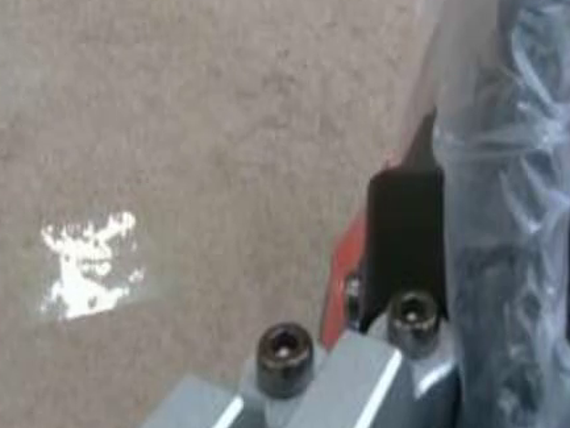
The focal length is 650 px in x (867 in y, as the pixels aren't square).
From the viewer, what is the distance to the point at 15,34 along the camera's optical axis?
43.0cm

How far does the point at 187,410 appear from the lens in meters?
0.085

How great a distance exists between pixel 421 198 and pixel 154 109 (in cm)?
33.9

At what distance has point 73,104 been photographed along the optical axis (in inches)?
16.70

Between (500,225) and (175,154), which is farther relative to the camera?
(175,154)

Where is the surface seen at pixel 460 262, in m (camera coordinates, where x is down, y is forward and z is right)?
(0.005, 0.094, 0.026)

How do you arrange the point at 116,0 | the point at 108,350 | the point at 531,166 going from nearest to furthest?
the point at 531,166
the point at 108,350
the point at 116,0

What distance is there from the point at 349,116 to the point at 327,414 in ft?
1.203

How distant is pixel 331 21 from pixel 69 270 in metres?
0.204

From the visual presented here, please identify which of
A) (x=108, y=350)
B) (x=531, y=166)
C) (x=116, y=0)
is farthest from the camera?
(x=116, y=0)

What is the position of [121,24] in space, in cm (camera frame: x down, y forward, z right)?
(-9.3, 43.6, -10.2)

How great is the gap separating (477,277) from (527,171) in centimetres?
1.4

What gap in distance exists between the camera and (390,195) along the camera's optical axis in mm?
111

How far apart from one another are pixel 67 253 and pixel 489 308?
35.1cm

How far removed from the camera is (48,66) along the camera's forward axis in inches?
16.86

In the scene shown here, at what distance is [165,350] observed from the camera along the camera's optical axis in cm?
39.9

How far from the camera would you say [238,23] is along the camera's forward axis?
44.4 cm

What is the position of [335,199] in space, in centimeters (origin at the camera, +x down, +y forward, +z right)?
(-0.7, 42.4, 3.4)

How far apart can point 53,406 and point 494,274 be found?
0.345 metres

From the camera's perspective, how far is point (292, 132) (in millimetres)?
431

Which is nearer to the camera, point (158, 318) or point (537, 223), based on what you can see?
point (537, 223)

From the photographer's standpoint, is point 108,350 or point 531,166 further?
point 108,350

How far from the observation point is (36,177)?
16.29 inches
